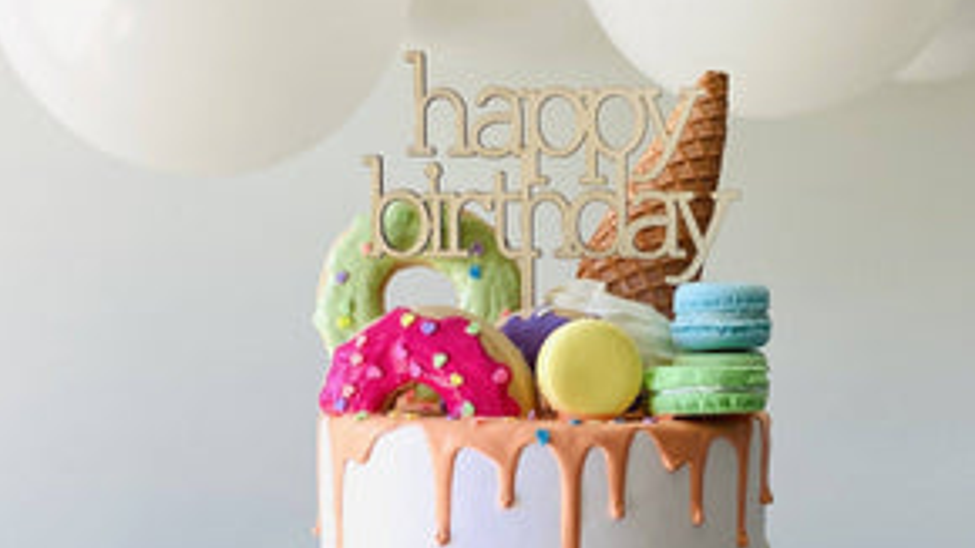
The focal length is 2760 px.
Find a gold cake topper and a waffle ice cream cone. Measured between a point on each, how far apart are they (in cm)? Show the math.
Gold cake topper: pixel (610, 196), depth ≈ 119.2 cm
Waffle ice cream cone: pixel (650, 203), depth ≈ 119.3 cm
Difference across the image ≈ 1.8 cm
Depth difference = 119.3 - 119.2 = 0.1 cm
Distance = √(difference across the image² + depth difference²) = √(1.8² + 0.1²) = 1.8 cm
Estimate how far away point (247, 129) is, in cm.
120.4
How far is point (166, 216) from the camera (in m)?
1.534
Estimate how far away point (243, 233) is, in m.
1.537
